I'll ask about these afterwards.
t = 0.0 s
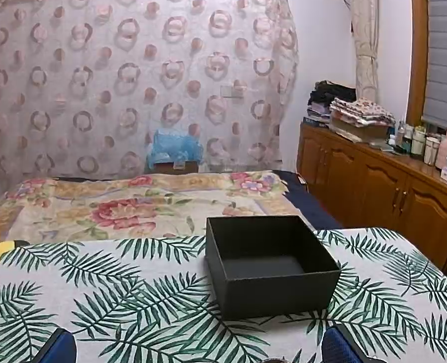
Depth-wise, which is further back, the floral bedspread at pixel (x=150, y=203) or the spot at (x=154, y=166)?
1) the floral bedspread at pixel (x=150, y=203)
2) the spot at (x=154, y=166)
2) the spot at (x=154, y=166)
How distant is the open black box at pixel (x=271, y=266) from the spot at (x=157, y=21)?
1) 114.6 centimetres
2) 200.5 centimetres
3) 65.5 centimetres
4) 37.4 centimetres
2) 200.5 centimetres
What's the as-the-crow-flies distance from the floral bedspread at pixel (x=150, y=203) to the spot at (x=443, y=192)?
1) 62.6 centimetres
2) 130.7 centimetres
2) 130.7 centimetres
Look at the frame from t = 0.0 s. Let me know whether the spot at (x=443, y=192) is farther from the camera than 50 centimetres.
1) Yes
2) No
1) Yes
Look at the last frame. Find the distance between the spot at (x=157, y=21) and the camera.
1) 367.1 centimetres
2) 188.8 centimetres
2) 188.8 centimetres
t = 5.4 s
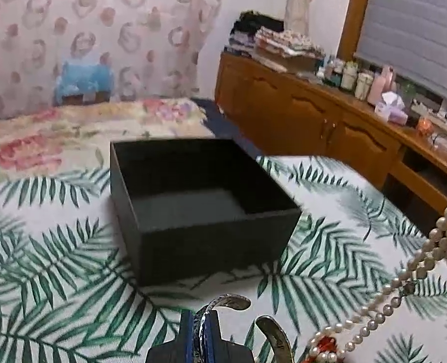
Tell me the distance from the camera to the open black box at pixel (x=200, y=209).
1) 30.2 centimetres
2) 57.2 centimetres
1) 30.2 centimetres
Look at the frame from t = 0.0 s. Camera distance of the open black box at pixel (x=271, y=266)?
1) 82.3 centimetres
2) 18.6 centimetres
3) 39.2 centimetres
3) 39.2 centimetres
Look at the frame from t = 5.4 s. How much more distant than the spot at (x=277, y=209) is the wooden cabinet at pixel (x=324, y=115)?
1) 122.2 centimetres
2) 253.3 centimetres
1) 122.2 centimetres
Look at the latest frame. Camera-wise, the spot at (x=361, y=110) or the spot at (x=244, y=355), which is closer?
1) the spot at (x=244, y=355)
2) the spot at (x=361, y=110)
1) the spot at (x=244, y=355)
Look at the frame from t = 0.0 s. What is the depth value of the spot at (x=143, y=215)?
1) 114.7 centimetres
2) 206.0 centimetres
1) 114.7 centimetres
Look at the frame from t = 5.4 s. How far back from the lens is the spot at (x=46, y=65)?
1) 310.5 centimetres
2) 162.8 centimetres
2) 162.8 centimetres
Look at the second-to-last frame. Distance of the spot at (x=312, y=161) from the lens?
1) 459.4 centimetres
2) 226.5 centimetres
2) 226.5 centimetres
